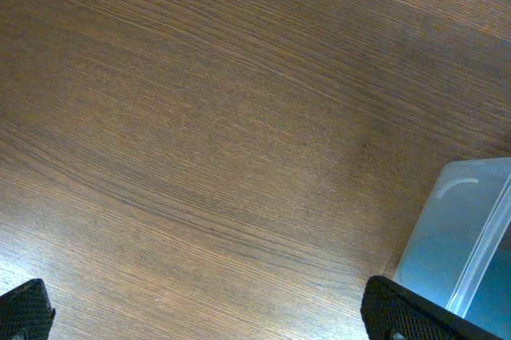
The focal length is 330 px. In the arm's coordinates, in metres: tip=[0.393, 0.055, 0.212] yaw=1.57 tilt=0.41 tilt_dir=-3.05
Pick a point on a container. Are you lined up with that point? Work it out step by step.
Container: pixel (465, 264)
Where the gripper would land: (217, 204)
Error right in the picture ≈ 0.161 m
Error up in the picture ≈ -0.024 m
Picture right, in the arm's axes = (cos(yaw), sin(yaw)) = (cos(1.57), sin(1.57)) = (0.001, 1.000)
Picture up, in the arm's axes = (-sin(yaw), cos(yaw)) = (-1.000, 0.001)
Move = error right × picture right + error up × picture up = 0.161 × (0.001, 1.000) + (-0.024) × (-1.000, 0.001) = (0.024, 0.161) m
Goal = tip + move = (0.393, 0.055) + (0.024, 0.161) = (0.417, 0.216) m
Distance to move = √(0.024² + 0.161²) = 0.163 m
Lined up (within 0.02 m)? 0.163 ≥ 0.02, so no
